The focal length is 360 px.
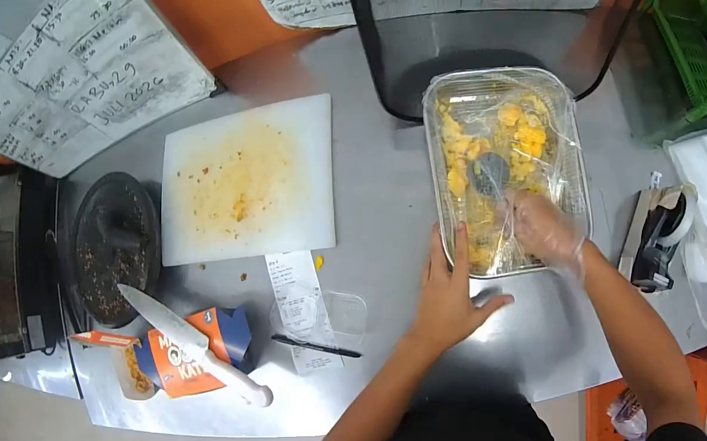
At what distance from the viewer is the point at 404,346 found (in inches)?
17.01

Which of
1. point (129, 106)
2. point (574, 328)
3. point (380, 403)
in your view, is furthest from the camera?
point (129, 106)

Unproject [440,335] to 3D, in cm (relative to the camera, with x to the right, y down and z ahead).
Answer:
(10.5, 14.1, 42.2)

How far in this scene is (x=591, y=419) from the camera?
40.12 inches

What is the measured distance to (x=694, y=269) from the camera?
396 millimetres

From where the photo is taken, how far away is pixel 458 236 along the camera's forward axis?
452 mm

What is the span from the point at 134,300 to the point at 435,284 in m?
0.517

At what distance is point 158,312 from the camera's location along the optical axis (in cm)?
53.6

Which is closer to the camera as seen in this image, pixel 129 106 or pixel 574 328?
pixel 574 328

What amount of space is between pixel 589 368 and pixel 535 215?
0.966ft

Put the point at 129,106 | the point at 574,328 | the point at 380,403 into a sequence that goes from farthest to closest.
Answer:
1. the point at 129,106
2. the point at 574,328
3. the point at 380,403

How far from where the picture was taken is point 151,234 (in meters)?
0.571

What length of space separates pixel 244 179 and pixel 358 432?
16.46 inches

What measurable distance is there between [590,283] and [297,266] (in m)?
0.418

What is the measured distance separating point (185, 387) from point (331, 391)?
25.8 centimetres

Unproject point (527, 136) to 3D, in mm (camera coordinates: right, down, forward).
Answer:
(249, -130, 482)

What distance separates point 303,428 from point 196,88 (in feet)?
2.053

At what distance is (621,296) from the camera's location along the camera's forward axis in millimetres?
315

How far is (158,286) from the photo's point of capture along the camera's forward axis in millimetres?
620

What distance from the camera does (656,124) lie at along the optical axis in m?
0.539

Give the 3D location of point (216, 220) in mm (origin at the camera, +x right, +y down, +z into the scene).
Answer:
(-235, -5, 588)
